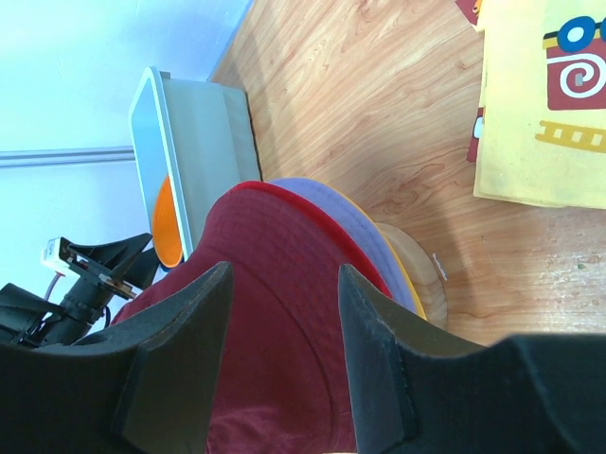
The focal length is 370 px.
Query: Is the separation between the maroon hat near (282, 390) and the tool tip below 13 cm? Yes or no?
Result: yes
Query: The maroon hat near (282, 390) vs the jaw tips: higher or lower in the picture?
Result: lower
